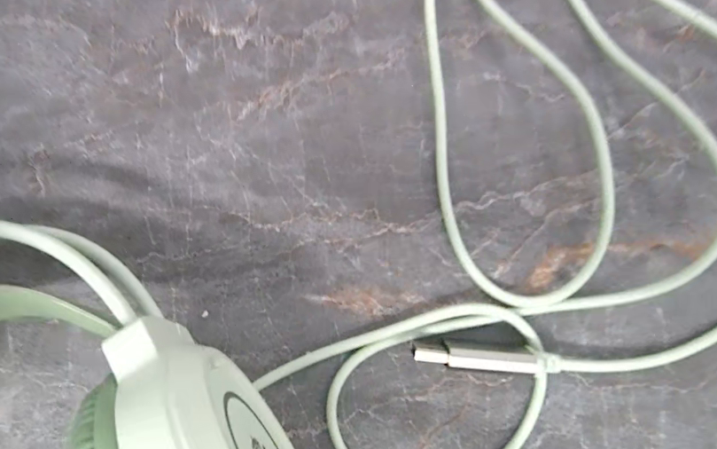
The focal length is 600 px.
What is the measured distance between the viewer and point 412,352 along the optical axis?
0.256m

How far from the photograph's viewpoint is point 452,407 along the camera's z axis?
25.5cm

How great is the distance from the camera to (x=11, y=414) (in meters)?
0.229

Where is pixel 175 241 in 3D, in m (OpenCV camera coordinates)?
(-0.081, 0.007, 0.250)

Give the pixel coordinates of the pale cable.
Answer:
(597, 113)

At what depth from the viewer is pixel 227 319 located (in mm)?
248

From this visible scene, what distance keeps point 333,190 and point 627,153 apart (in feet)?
0.407

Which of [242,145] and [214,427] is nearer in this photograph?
[214,427]

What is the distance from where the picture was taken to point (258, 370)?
0.808 feet

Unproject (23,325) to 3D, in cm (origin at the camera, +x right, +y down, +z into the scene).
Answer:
(-14.7, 4.1, 23.5)

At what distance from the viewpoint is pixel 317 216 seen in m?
0.260

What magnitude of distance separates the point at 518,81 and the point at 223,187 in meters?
0.136

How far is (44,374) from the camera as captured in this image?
0.233m

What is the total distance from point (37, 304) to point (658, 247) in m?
0.253

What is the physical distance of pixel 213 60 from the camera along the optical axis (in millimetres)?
265

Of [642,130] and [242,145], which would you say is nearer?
[242,145]

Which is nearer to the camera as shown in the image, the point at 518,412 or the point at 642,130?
the point at 518,412

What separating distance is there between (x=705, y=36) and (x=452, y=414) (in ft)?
0.616
